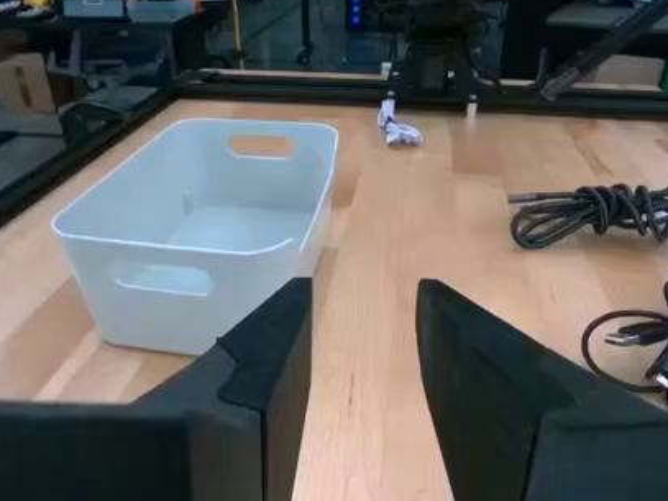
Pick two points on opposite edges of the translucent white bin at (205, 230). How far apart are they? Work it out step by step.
True size ~ 22.5 cm
Opposite edges: (89, 309), (335, 131)
Size in pixels = sqrt((335 - 89)**2 + (309 - 131)**2) = 304 px
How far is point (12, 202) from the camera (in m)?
0.514
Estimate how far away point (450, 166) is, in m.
0.575
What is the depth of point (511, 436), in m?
0.066
